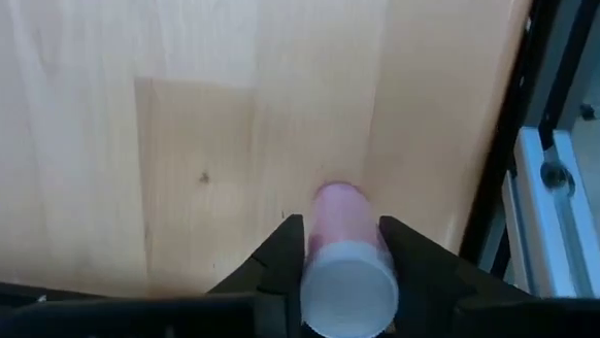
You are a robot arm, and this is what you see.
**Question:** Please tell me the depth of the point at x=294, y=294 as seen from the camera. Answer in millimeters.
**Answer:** Somewhere near 72 millimeters.

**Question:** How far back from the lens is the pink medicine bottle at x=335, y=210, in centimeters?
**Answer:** 10.9 centimeters.

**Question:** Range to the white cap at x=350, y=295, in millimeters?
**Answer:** Somewhere near 79 millimeters.

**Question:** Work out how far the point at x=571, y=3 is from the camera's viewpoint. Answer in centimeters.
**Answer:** Maybe 11.5 centimeters.

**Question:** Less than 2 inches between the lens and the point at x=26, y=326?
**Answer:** Yep.

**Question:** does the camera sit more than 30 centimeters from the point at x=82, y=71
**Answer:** Nope.

